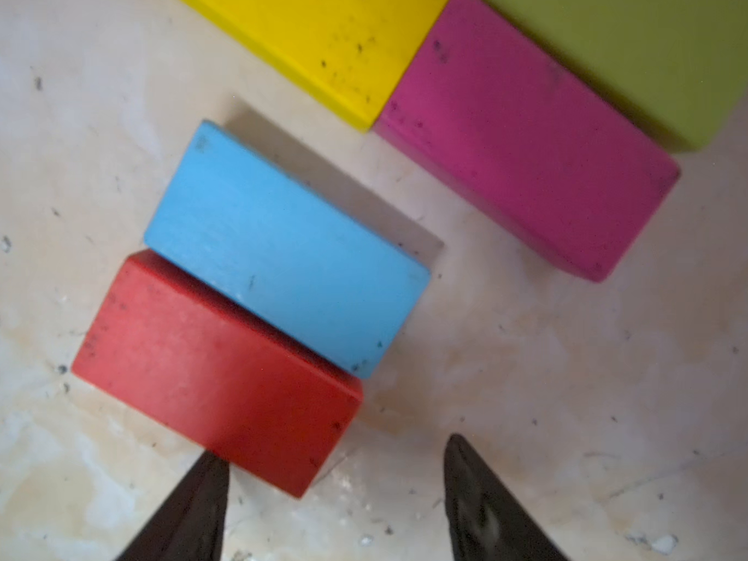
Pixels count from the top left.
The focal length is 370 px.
How broad is the red block at pixel column 216, row 365? Report lengths in millimeters. Tell me briefly.
Looks like 30 mm.
Depth reading at the blue block at pixel column 284, row 246? Report lengths in millimeters. Tell me briefly.
I'd say 78 mm.
What is the real-world size of the red block at pixel column 216, row 365 at its longest? Report lengths in millimeters. Tell me briefly.
Roughly 58 mm at its longest.
Need depth of the red block at pixel column 216, row 365 from the camera. Report lengths in millimeters. Tell me briefly.
The camera is 80 mm from the red block at pixel column 216, row 365.
